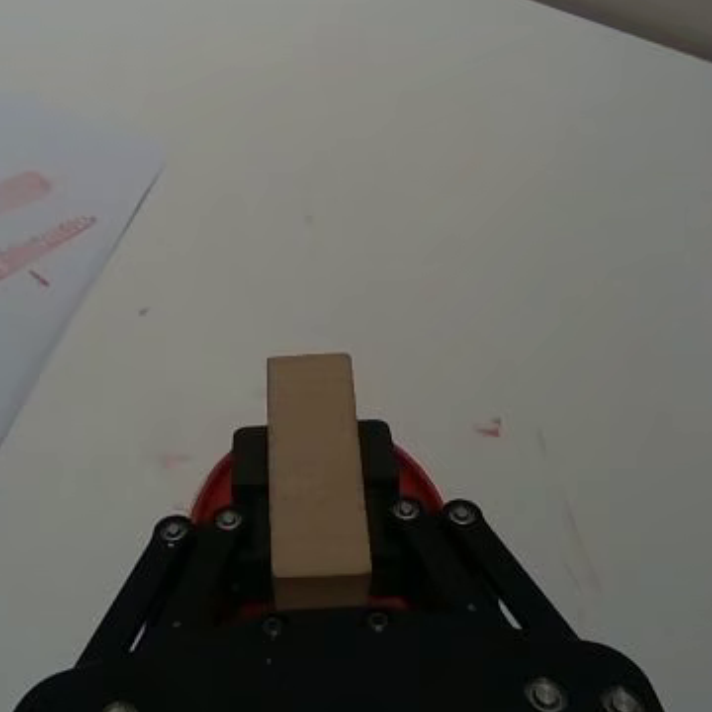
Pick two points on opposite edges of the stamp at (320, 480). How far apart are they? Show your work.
Actual span: about 1.8 cm
Edge pixels: (267, 483), (363, 478)
Span in the image = sqrt((363 - 267)^2 + (483 - 478)^2) = 96 px
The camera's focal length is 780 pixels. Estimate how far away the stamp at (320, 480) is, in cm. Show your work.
Depth = focal length * actual span / span in the image = 780 * 1.8 / 96 = 14.6 cm
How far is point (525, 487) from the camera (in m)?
0.204
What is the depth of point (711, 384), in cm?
22.9
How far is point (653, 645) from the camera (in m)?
0.183
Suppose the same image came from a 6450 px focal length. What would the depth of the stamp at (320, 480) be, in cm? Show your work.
Depth = focal length * actual span / span in the image = 6450 * 1.8 / 96 = 120.9 cm
